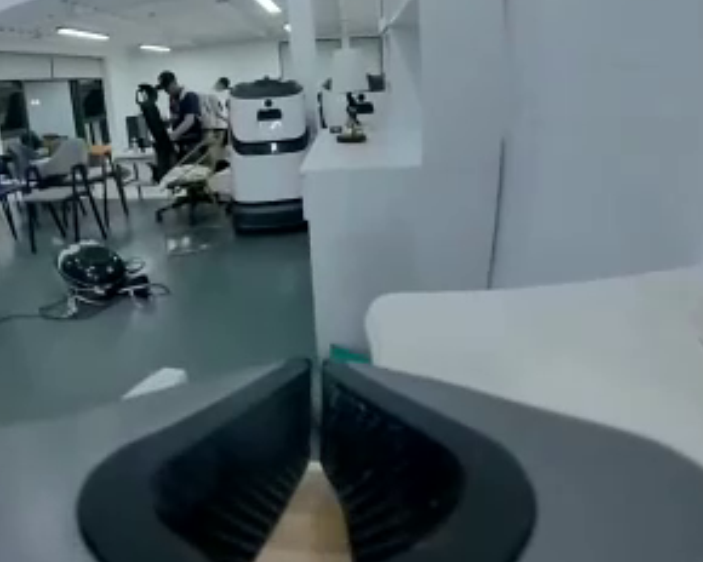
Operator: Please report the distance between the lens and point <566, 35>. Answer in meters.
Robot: 0.582 meters
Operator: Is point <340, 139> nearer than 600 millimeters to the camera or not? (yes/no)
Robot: no
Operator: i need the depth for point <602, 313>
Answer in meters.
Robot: 0.345 meters
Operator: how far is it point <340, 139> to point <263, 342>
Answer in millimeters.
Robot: 913 millimeters
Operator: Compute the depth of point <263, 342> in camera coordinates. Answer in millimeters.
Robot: 1519 millimeters
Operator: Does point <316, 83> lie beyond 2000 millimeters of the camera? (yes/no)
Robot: yes
